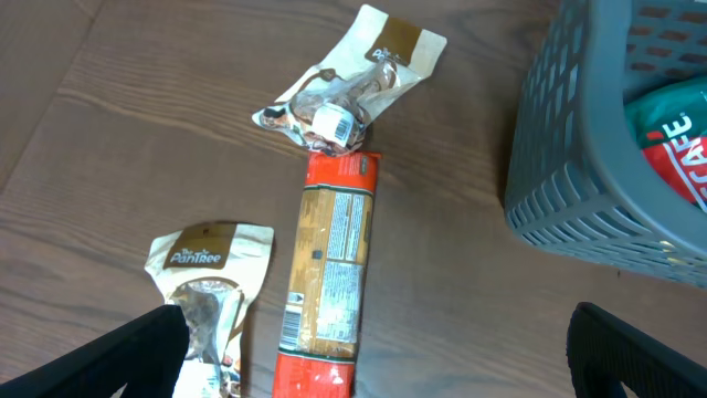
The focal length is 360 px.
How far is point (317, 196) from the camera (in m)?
0.411
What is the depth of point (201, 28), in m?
0.521
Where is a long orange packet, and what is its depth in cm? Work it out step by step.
Position in the image: (323, 309)
Edges: (292, 271), (362, 280)
Span in the image = sqrt((362 - 292)^2 + (280 - 271)^2) = 71 px
Real span ≈ 7.9 cm
Distance from the camera = focal length * real span / span in the image = 360 * 7.9 / 71 = 40.1 cm
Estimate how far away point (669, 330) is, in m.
0.386
